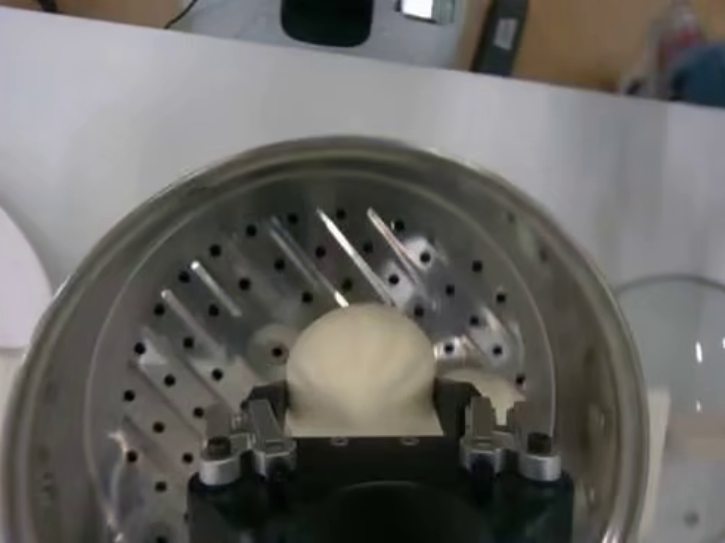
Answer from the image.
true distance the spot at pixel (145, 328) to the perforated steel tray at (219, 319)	4.1 centimeters
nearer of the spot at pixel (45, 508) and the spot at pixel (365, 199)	The spot at pixel (45, 508)
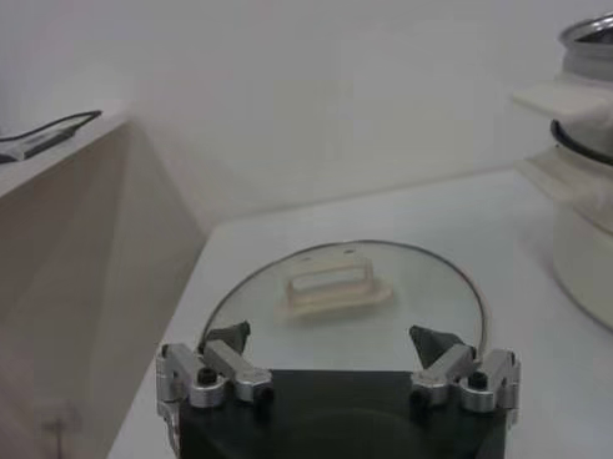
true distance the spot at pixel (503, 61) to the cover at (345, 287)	40.6 centimeters
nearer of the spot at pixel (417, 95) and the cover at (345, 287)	The cover at (345, 287)
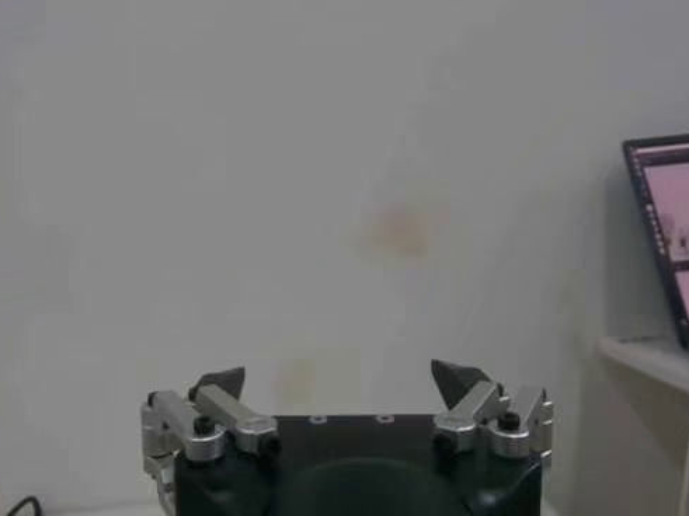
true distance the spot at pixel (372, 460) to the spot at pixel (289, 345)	46.5 centimeters
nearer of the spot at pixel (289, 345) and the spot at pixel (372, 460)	The spot at pixel (372, 460)
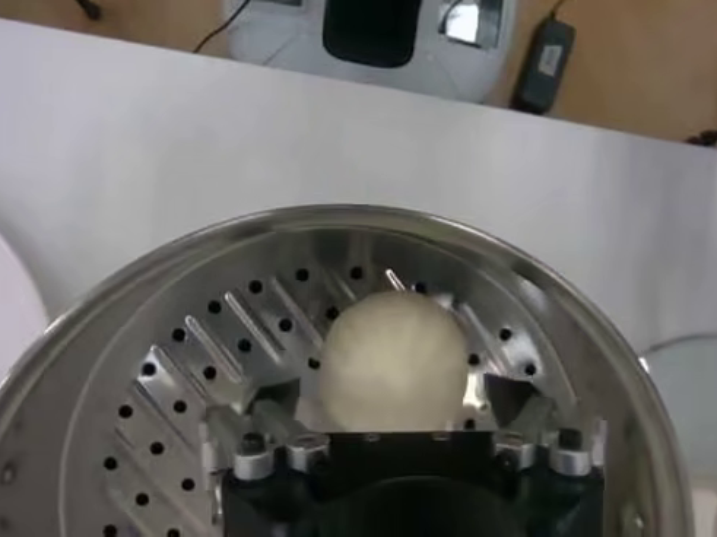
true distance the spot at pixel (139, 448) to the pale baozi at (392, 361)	14.3 centimeters
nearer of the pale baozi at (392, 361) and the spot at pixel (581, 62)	The pale baozi at (392, 361)
